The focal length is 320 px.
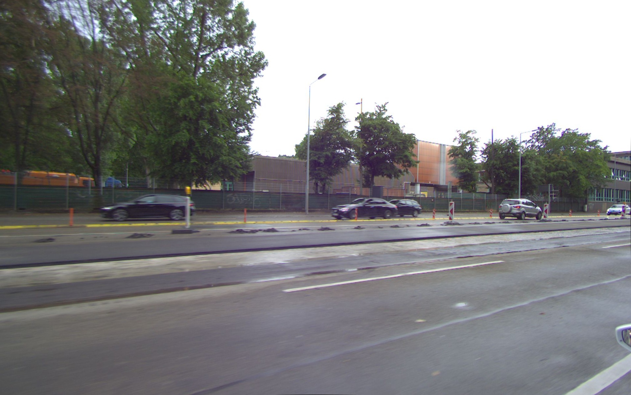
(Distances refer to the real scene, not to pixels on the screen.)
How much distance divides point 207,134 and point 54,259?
17.6m

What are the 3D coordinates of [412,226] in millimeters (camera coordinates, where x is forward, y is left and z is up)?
(14430, -4203, -1142)

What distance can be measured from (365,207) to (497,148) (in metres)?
33.1

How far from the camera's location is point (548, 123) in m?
53.9

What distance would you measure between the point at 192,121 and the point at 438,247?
19270mm

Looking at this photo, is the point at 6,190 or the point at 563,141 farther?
the point at 563,141

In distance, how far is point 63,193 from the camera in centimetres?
2088

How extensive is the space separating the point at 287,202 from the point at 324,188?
4.22 metres

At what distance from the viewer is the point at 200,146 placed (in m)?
22.7

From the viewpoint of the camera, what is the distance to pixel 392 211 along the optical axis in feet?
75.5

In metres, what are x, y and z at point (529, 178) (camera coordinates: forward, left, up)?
(48.78, -31.90, 3.11)

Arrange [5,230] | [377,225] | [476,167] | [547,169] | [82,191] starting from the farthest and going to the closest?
[547,169], [476,167], [82,191], [377,225], [5,230]

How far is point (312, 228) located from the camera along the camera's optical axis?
493 inches

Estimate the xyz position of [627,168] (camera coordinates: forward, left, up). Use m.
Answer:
(70.13, -67.17, 6.53)

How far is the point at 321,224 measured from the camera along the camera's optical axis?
45.1ft

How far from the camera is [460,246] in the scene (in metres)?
10.0

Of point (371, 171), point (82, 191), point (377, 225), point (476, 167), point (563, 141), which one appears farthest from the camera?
point (563, 141)

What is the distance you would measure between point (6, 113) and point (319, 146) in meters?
23.6

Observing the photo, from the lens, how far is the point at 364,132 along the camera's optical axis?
109 ft

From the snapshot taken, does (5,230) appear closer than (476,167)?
Yes

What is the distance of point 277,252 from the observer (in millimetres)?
8121

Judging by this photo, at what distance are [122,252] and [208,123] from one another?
19.0 m

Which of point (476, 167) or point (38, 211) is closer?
point (38, 211)
